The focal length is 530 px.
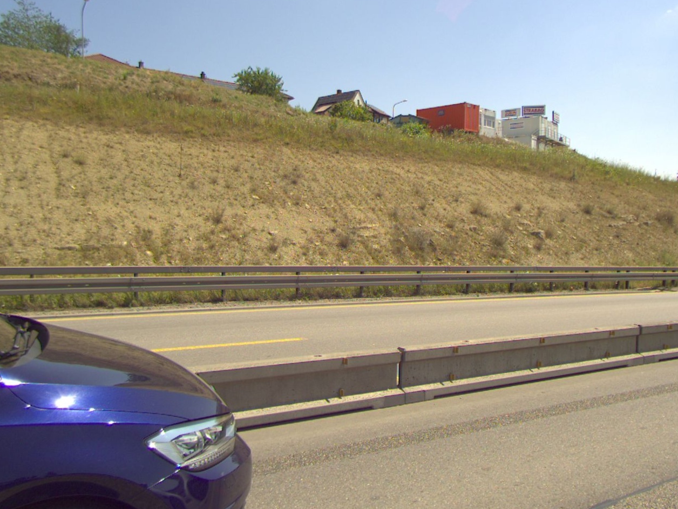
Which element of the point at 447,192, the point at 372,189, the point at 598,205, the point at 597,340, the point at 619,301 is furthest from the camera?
the point at 598,205

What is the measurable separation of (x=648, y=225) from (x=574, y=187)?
16.8 feet

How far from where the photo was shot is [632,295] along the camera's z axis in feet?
54.3

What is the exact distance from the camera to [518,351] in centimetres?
605

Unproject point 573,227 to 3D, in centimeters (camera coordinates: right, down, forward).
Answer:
(1307, -146, 2975)

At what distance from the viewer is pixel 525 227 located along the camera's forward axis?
27.5 meters

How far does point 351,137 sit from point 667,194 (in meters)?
28.9

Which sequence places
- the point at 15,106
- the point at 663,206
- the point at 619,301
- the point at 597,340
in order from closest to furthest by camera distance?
the point at 597,340 → the point at 619,301 → the point at 15,106 → the point at 663,206

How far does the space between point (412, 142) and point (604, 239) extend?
39.8ft

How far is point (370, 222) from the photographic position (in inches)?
867

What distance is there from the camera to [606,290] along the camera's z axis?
720 inches

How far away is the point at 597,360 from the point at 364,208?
17.0 meters

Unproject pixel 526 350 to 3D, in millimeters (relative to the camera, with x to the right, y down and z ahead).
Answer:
(2153, 1059, 6140)

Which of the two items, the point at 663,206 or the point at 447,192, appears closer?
the point at 447,192

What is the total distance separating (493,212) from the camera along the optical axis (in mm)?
27678

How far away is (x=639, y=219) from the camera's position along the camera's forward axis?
116 feet

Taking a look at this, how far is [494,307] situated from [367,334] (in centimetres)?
487

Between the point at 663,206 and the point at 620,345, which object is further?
the point at 663,206

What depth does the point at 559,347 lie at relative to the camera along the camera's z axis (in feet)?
21.2

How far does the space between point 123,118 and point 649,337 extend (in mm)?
21325

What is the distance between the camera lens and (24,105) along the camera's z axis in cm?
2057

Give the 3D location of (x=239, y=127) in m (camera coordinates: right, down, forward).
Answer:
(-4.82, -5.93, 25.75)

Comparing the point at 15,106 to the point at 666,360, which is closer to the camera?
the point at 666,360
